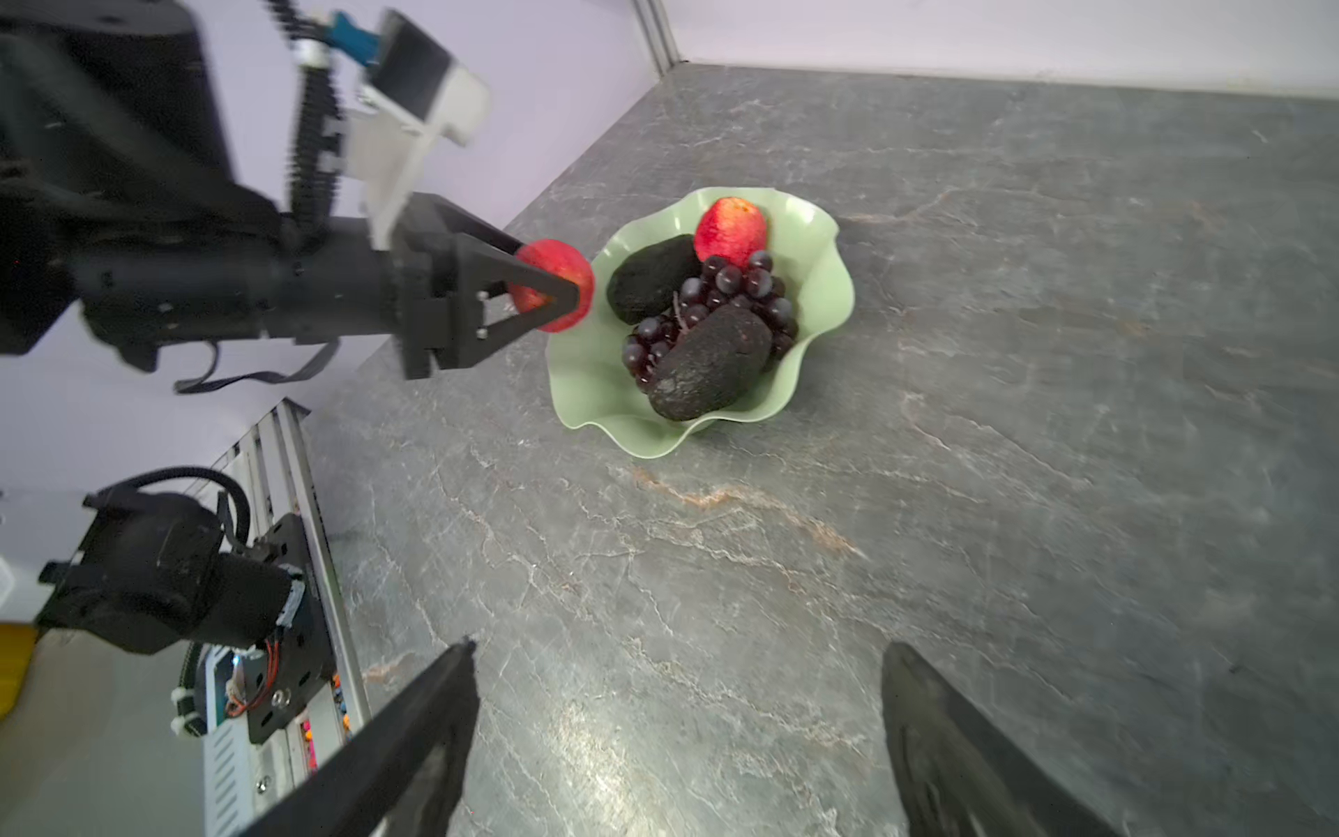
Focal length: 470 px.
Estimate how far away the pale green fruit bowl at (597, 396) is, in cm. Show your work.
Actual size ≈ 21.6 cm
Edge pixels: (549, 369), (844, 264)
Apparent size = sqrt((844 - 549)^2 + (369 - 264)^2) = 313 px
Depth = focal length * actual size / apparent size = 470 * 21.6 / 313 = 32.4 cm
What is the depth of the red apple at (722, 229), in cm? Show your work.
Actual size ≈ 5.1 cm
Edge pixels: (699, 224), (767, 239)
Apparent size = sqrt((767 - 699)^2 + (239 - 224)^2) = 70 px
Depth = focal length * actual size / apparent size = 470 * 5.1 / 70 = 34.2 cm
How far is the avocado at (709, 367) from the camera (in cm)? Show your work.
Actual size ≈ 8.2 cm
Edge pixels: (662, 415), (759, 318)
Apparent size = sqrt((759 - 662)^2 + (415 - 318)^2) = 137 px
Depth = focal length * actual size / apparent size = 470 * 8.2 / 137 = 28.1 cm
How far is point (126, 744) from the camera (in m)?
0.411
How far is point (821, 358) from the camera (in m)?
0.341
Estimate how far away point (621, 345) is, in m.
0.394
